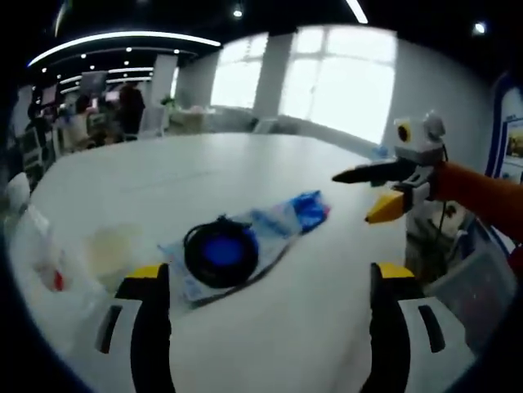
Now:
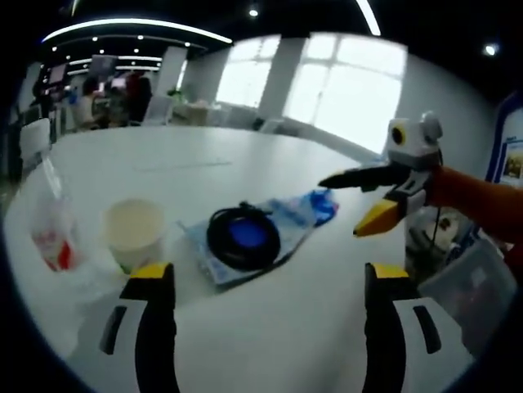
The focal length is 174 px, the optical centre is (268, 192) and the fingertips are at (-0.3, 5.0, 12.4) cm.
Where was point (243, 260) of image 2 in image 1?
[216, 278]
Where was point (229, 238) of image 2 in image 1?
[204, 255]
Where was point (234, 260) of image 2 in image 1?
[209, 278]
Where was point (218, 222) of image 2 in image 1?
[194, 239]
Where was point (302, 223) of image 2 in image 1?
[284, 233]
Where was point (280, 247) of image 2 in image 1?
[258, 262]
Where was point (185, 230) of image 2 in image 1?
[163, 250]
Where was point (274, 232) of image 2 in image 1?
[251, 246]
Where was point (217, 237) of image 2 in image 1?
[193, 255]
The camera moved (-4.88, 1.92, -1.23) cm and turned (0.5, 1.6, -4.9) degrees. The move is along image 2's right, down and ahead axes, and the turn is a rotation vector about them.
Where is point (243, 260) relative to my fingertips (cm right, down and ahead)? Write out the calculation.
Same point in image 1: (216, 278)
Lens distortion: too large to triangulate
Depth by eye ≈ 20.3 cm
Right of the camera ≈ -3.1 cm
Down from the camera ≈ 8.5 cm
From the fingertips = (right, down, depth) - fingertips = (-3.1, 8.5, 20.3) - (-0.3, 5.0, 12.4) = (-2.8, 3.5, 7.9) cm
Would closing now pinch that exact spot? no
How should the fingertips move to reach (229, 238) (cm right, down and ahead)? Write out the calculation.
Same point in image 1: (204, 255)
Lens distortion: too large to triangulate
Depth by eye ≈ 22.7 cm
Right of the camera ≈ -5.3 cm
Down from the camera ≈ 6.3 cm
From the fingertips = (right, down, depth) - fingertips = (-5.3, 6.3, 22.7) - (-0.3, 5.0, 12.4) = (-5.0, 1.3, 10.3) cm
Would closing now pinch that exact spot? no
